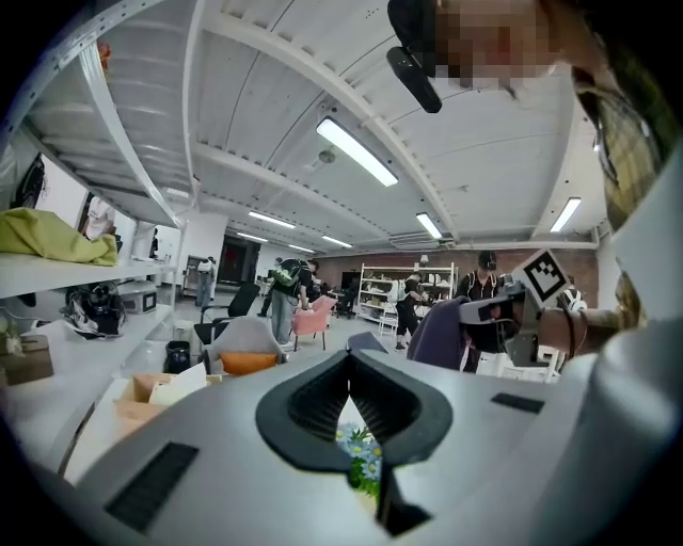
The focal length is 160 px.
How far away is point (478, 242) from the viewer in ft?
11.436

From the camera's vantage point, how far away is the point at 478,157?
4.818ft

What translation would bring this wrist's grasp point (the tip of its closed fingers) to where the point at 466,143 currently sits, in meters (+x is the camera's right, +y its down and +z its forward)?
(1.444, -1.613, 1.238)

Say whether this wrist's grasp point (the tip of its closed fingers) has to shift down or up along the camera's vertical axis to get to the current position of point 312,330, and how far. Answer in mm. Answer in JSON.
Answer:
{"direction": "down", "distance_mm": 887}

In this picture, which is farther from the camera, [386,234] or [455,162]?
[386,234]

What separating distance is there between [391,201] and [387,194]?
0.772 feet

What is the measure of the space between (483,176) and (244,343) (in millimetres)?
3425

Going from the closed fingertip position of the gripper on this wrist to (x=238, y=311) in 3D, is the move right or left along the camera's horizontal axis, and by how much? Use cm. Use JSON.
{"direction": "left", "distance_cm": 119.3}

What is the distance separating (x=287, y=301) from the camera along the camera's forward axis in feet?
7.499

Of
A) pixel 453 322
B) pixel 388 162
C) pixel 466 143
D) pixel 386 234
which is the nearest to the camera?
pixel 453 322

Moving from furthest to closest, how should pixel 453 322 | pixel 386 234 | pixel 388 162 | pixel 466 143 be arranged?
pixel 386 234 > pixel 388 162 > pixel 466 143 > pixel 453 322

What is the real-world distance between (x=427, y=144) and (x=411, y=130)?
0.292 meters

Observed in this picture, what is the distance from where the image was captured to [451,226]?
10.735 ft

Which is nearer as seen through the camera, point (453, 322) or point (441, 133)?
point (453, 322)

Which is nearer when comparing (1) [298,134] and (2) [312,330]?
(1) [298,134]

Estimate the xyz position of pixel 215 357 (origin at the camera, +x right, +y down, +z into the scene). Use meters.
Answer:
(-0.800, 0.520, 0.761)

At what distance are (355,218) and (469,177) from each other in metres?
2.578

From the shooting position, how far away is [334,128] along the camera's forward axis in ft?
4.048

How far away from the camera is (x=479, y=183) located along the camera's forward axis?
1919 mm

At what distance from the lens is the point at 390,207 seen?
3297 millimetres

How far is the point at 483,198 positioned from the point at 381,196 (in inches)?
75.73

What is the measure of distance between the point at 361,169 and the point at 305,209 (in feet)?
6.710

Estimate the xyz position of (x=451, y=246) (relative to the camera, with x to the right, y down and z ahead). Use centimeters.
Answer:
(290.3, -71.7, 393.5)

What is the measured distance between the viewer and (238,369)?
0.802m

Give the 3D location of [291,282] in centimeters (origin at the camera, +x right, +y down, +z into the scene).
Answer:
(-74.7, 12.6, 216.8)

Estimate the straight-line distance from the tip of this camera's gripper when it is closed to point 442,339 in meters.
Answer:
0.155

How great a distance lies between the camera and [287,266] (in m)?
2.213
